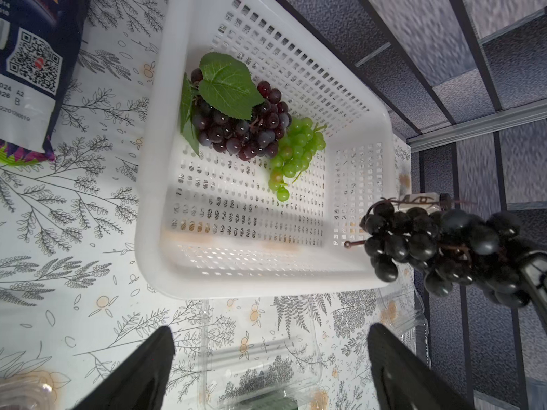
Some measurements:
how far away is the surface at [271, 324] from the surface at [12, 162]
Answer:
Roughly 310 mm
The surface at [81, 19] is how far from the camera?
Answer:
Roughly 195 mm
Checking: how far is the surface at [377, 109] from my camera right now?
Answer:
Roughly 367 mm
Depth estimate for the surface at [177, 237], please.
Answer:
Roughly 249 mm
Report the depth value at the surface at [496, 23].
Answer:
Roughly 391 mm
